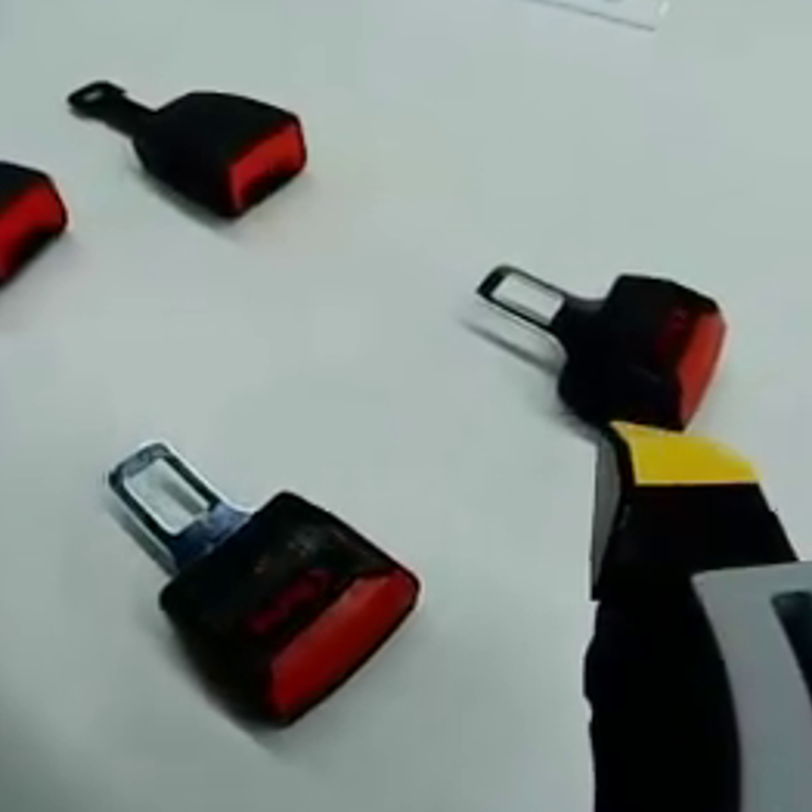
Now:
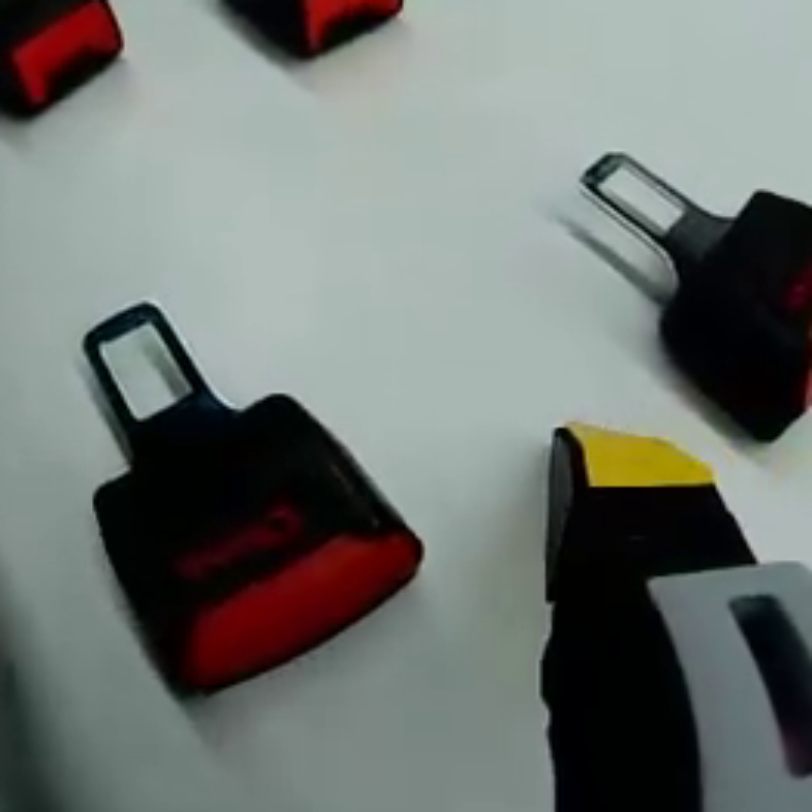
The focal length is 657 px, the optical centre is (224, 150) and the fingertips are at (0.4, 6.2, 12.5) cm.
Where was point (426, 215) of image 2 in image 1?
[356, 338]
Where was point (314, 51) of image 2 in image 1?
[239, 210]
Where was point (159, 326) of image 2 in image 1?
[169, 460]
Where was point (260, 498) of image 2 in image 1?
[290, 568]
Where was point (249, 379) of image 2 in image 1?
[248, 489]
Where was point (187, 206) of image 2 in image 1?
[158, 358]
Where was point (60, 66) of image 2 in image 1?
[16, 243]
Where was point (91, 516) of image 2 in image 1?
[159, 617]
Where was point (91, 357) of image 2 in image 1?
[118, 492]
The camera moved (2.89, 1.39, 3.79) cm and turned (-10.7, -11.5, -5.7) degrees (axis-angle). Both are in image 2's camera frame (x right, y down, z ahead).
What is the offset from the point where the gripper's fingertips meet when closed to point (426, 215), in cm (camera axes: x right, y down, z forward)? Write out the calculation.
Same point in image 1: (356, 338)
Lens distortion: small
Corrected for the turn = (356, 338) rotated by (10.7, 11.5, 5.7) degrees = (479, 236)
Shift in x = 479 − 426 = 53 px
Pixels from centre = 479 − 224 = 255 px
Depth = (focal length × move right − pixels from centre × move ahead) ÷ shift = (657 × 2.89 − 255 × 3.79) ÷ 53 = (1898.73 − 966.45) ÷ 53 = 932.28 ÷ 53 = 17.6 cm
Right of the camera ≈ 5.6 cm
Down from the camera ≈ 1.8 cm
Offset = (right, down, depth) − fingertips = (5.6, 1.8, 17.6) − (0.4, 6.2, 12.5) = (5.2, -4.4, 5.1) cm
Between the fingers? no
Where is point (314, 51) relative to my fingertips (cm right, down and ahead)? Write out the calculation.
Same point in image 1: (239, 210)
Lens distortion: small
Corrected for the turn = (239, 210) rotated by (10.7, 11.5, 5.7) degrees = (373, 95)
Shift in x = 373 − 314 = 59 px
Pixels from centre = 373 − 224 = 149 px
Depth = (focal length × move right − pixels from centre × move ahead) ÷ shift = (657 × 2.89 − 149 × 3.79) ÷ 59 = (1898.73 − 564.71) ÷ 59 = 1334.02 ÷ 59 = 22.6 cm
Right of the camera = (x − centre x) × depth ÷ focal length = (314 − 224) × 22.6 ÷ 657 = 3.1 cm
Down from the camera = (y − centre y) × depth ÷ focal length = (51 − 150) × 22.6 ÷ 657 = -3.4 cm
Offset = (right, down, depth) − fingertips = (3.1, -3.4, 22.6) − (0.4, 6.2, 12.5) = (2.7, -9.6, 10.1) cm
Between the fingers? no
